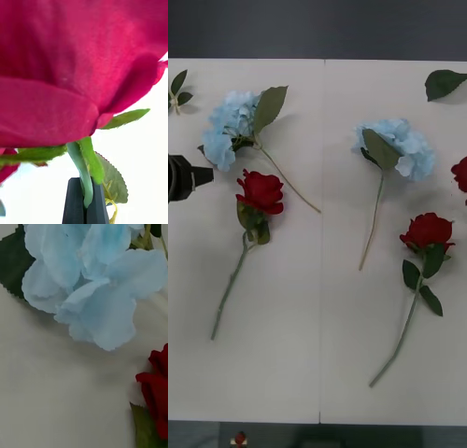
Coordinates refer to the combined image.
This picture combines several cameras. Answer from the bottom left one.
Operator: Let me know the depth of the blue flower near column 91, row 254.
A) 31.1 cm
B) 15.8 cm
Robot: B
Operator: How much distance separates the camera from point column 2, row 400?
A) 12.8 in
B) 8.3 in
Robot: B
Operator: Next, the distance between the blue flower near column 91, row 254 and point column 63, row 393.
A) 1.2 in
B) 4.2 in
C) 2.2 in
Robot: B
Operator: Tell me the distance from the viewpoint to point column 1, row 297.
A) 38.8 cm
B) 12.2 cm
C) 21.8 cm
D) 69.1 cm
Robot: C
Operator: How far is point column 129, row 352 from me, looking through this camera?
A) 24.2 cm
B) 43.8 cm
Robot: A
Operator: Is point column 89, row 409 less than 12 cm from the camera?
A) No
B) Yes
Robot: A
